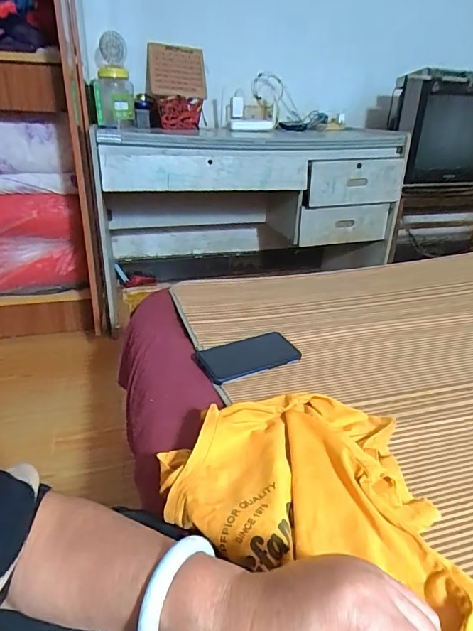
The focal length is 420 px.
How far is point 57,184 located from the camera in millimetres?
1444

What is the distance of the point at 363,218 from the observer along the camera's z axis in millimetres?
1598

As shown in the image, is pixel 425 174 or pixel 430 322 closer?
pixel 430 322

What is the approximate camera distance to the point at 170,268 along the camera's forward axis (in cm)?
215.4

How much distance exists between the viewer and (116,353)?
4.908ft

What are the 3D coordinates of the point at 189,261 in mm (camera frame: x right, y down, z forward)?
(-240, -277, 2171)

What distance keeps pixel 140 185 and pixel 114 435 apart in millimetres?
815

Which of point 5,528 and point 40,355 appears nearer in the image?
point 5,528

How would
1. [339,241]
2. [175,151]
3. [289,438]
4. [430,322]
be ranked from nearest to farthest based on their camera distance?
[289,438], [430,322], [175,151], [339,241]

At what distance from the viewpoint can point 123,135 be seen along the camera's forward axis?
1.394m

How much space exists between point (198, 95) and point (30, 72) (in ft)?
2.183

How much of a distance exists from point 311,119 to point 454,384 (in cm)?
151.2

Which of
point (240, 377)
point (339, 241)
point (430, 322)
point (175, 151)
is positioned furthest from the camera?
point (339, 241)

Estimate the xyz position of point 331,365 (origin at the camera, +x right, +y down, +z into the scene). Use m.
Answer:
(0.152, 0.080, 0.673)

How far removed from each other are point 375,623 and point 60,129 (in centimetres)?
152.7

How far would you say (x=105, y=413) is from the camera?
4.019 feet

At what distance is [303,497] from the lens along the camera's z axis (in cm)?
40.1

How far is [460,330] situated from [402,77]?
118.4 cm

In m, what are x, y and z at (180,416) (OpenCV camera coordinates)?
(-0.076, 0.137, 0.574)

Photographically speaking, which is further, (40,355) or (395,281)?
(40,355)

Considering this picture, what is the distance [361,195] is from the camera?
156.4 centimetres

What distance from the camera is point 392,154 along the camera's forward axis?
1.501 meters

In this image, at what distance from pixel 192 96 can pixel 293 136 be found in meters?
0.486
